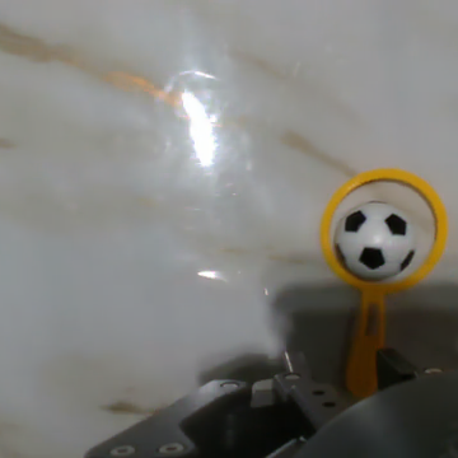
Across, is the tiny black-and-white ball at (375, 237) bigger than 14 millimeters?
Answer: yep
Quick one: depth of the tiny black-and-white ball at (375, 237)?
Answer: From where the picture was taken, the tiny black-and-white ball at (375, 237) is about 244 millimeters away.
